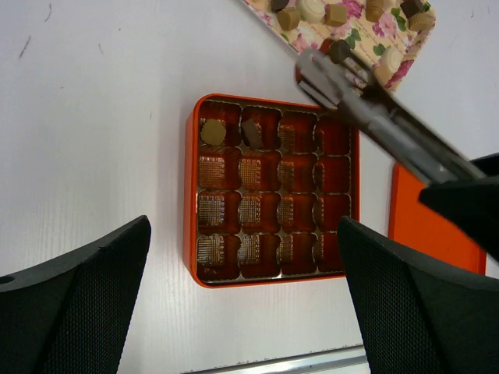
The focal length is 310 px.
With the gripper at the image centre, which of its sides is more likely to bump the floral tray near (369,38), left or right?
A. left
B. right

B.

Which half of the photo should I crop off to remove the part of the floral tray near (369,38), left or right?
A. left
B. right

B.

